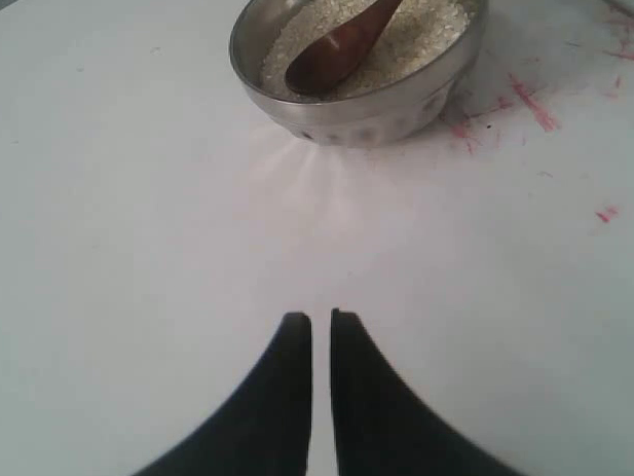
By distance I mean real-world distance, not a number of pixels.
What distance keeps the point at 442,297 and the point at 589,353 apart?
79 millimetres

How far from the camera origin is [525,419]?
0.26 m

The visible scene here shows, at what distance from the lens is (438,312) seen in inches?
11.85

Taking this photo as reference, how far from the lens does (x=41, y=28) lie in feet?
2.11

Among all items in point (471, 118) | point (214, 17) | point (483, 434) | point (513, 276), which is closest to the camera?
point (483, 434)

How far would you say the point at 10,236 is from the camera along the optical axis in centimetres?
43.9

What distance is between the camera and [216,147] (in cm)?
43.8

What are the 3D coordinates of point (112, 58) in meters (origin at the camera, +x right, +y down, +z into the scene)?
(-0.230, -0.202, 0.562)

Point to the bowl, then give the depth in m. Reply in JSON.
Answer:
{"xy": [366, 107], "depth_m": 0.299}

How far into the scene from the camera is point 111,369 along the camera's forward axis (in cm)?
33.6

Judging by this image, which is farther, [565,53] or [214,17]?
[214,17]

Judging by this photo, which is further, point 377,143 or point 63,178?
point 63,178

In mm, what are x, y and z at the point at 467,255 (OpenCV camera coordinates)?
(93, 11, 318)

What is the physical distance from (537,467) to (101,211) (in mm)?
366

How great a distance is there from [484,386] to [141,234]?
27.5 cm

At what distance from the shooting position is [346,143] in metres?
0.34

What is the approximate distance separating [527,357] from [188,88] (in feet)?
1.27

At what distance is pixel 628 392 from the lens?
25.0 cm
